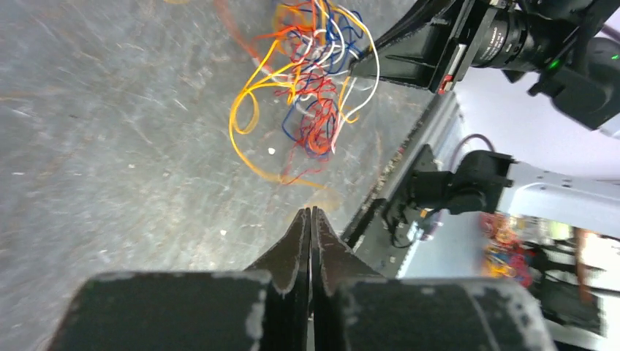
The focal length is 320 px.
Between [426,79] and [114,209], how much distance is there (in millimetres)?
299

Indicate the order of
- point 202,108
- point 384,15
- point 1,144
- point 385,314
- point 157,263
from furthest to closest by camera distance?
point 384,15
point 202,108
point 157,263
point 1,144
point 385,314

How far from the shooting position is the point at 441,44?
290 mm

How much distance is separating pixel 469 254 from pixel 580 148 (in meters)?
0.322

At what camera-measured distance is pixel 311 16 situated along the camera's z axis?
1.274 feet

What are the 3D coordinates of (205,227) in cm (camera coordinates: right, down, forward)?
(-9.7, 4.6, 27.9)

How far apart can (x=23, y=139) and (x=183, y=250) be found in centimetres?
13.2

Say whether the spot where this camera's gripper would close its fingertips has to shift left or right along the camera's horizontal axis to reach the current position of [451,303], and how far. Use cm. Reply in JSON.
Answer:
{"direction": "right", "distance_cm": 1.6}

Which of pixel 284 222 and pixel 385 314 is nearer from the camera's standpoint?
pixel 385 314

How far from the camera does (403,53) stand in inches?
11.80

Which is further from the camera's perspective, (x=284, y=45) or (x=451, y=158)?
(x=451, y=158)

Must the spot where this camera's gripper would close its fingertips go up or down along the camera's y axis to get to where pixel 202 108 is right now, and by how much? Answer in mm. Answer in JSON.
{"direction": "up", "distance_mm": 80}

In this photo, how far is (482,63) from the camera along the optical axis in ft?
1.017

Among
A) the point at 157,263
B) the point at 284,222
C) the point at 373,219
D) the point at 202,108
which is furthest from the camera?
the point at 373,219

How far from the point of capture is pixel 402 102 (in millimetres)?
548

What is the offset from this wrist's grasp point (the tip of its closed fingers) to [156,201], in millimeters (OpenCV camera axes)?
(-124, 1, 102)

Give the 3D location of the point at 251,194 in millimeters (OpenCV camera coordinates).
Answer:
(-63, 19, 316)

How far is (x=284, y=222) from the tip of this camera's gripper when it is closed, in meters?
0.202

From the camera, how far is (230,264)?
0.972 ft

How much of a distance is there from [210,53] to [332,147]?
0.604 feet

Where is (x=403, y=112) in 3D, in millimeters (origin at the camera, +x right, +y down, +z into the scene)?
(155, -109, 549)

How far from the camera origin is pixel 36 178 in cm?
19.9

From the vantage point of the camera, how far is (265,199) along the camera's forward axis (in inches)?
12.92

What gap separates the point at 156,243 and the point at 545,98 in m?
0.736

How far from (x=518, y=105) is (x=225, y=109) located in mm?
643

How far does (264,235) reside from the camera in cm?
32.5

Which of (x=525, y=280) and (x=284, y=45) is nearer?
(x=284, y=45)
